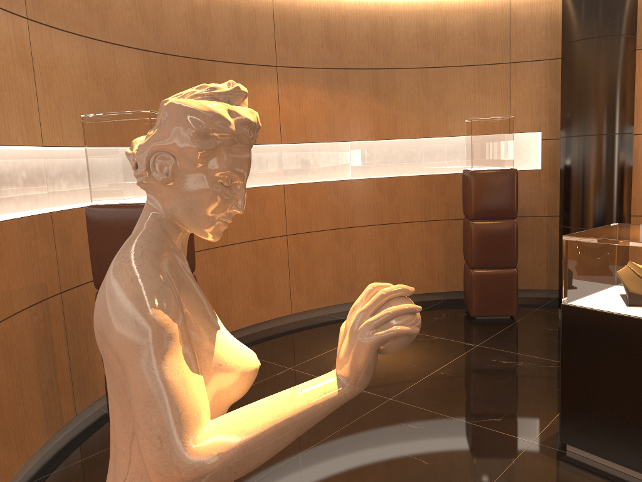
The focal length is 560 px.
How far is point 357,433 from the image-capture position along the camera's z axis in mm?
3438

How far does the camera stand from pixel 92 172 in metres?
3.11

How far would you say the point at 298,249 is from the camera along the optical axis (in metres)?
5.76

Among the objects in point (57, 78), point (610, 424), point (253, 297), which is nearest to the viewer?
point (610, 424)

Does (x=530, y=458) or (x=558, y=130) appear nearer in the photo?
(x=530, y=458)

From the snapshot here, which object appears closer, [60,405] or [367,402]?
[60,405]

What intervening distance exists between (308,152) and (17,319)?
132 inches

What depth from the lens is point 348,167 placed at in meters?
5.94

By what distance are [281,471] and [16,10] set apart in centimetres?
301

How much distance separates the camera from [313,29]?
559 cm

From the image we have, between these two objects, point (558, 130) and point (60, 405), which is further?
point (558, 130)

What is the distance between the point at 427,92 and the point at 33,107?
4.04 meters

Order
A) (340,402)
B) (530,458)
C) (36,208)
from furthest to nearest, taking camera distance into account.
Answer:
(36,208) → (530,458) → (340,402)

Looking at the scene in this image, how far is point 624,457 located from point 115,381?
2861 millimetres

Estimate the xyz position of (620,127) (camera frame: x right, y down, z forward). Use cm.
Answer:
(264, -100, 490)

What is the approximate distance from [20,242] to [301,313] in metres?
3.25

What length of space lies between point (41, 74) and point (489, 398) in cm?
358

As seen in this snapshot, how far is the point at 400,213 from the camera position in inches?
244

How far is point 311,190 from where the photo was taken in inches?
227

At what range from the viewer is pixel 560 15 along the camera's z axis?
19.0ft

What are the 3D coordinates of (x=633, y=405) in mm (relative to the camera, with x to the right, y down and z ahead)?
(1558, 817, 2772)

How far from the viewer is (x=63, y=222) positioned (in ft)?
11.7

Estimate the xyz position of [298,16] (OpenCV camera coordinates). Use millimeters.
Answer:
(-226, -2217, 5500)
